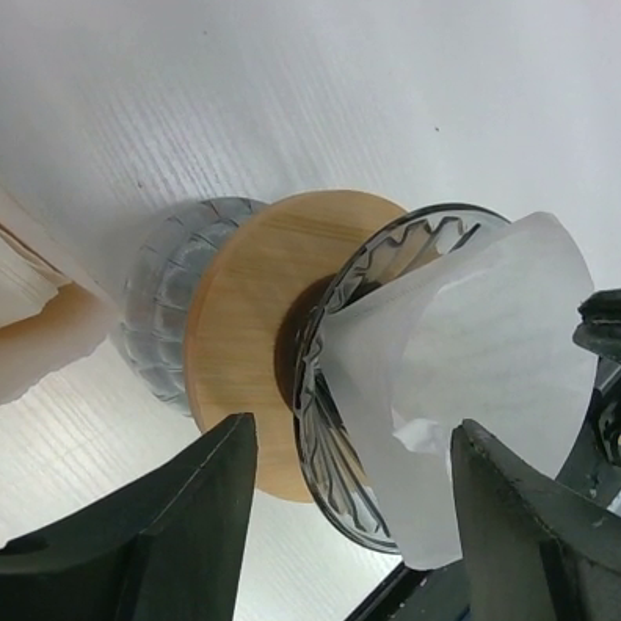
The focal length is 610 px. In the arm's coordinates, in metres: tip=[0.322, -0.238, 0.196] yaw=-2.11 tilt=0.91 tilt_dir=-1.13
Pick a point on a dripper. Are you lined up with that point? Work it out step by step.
Dripper: at (330, 457)
Where the gripper would land if lowered vertically: (299, 415)
Gap right in the image ≈ 0.008 m
Gap up in the image ≈ -0.014 m
Image right, in the arm's axes = (cos(yaw), sin(yaw)) = (cos(-2.11), sin(-2.11)) = (-0.513, -0.858)
Image up, in the arm's axes = (-sin(yaw), cos(yaw)) = (0.858, -0.513)
Move = gap right × image right + gap up × image up = 0.008 × (-0.513, -0.858) + (-0.014) × (0.858, -0.513) = (-0.016, 0.000) m
Target = tip + move = (0.322, -0.238) + (-0.016, 0.000) = (0.306, -0.238) m
Distance to move = √((-0.016)² + 0.000²) = 0.016 m
Lined up (within 0.02 m)? 0.016 < 0.02, so yes
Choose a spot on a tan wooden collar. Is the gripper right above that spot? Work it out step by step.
Tan wooden collar: at (253, 315)
Where the gripper would land if lowered vertically: (299, 415)
Gap right in the image ≈ 0.008 m, ignoring height (the point only appears left of the landing spot because of the viewpoint)
Gap up in the image ≈ 0.024 m
Image right, in the arm's axes = (cos(yaw), sin(yaw)) = (cos(-2.11), sin(-2.11)) = (-0.513, -0.858)
Image up, in the arm's axes = (-sin(yaw), cos(yaw)) = (0.858, -0.513)
Move = gap right × image right + gap up × image up = 0.008 × (-0.513, -0.858) + 0.024 × (0.858, -0.513) = (0.016, -0.019) m
Target = tip + move = (0.322, -0.238) + (0.016, -0.019) = (0.338, -0.257) m
Distance to move = √(0.016² + (-0.019)²) = 0.025 m
Lined up (within 0.02 m)? 0.025 ≥ 0.02, so no
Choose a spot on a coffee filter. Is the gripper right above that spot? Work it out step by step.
Coffee filter: at (490, 372)
Where the gripper would land if lowered vertically: (299, 415)
Gap right in the image ≈ 0.043 m
Gap up in the image ≈ 0.012 m
Image right, in the arm's axes = (cos(yaw), sin(yaw)) = (cos(-2.11), sin(-2.11)) = (-0.513, -0.858)
Image up, in the arm's axes = (-sin(yaw), cos(yaw)) = (0.858, -0.513)
Move = gap right × image right + gap up × image up = 0.043 × (-0.513, -0.858) + 0.012 × (0.858, -0.513) = (-0.012, -0.043) m
Target = tip + move = (0.322, -0.238) + (-0.012, -0.043) = (0.310, -0.281) m
Distance to move = √((-0.012)² + (-0.043)²) = 0.045 m
Lined up (within 0.02 m)? 0.045 ≥ 0.02, so no
